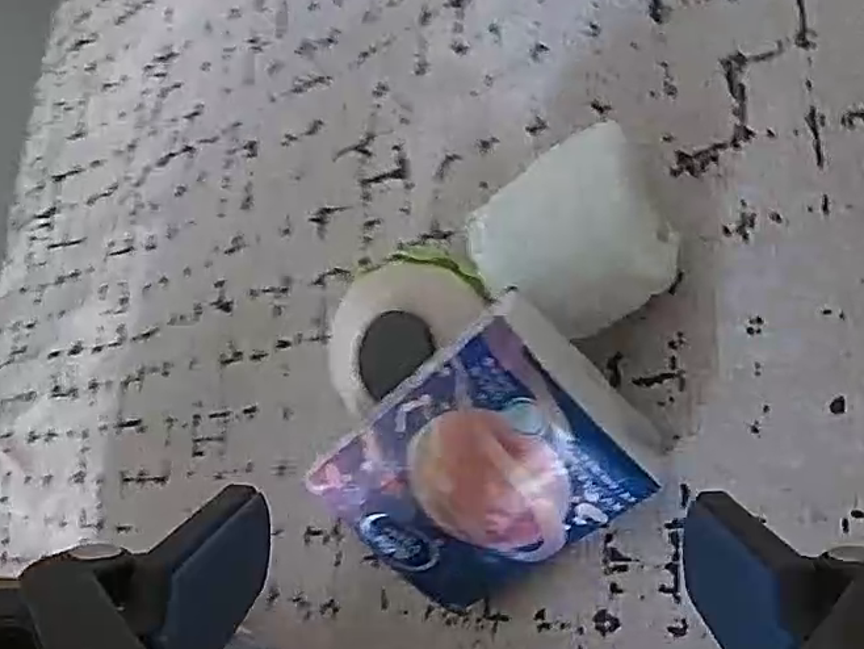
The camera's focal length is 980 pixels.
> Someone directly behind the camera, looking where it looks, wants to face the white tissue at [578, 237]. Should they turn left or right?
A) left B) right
B
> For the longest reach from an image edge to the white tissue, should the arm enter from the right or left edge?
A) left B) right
A
